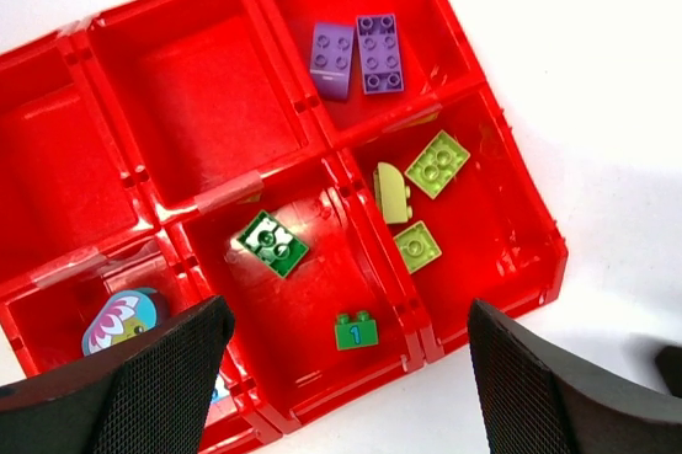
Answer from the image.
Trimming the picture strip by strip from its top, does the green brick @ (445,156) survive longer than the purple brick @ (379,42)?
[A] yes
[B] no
[A]
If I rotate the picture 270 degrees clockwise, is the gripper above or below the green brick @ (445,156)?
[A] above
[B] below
[B]
